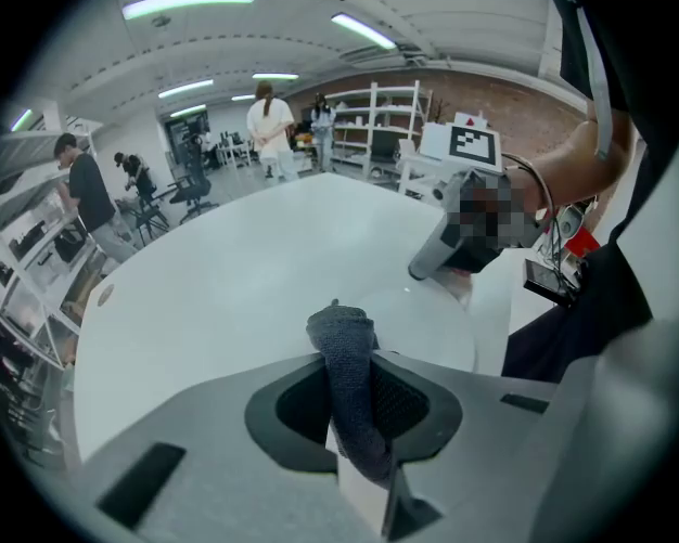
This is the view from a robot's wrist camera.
Query: Check whether the camera can see a plate. (yes/no)
Result: Yes
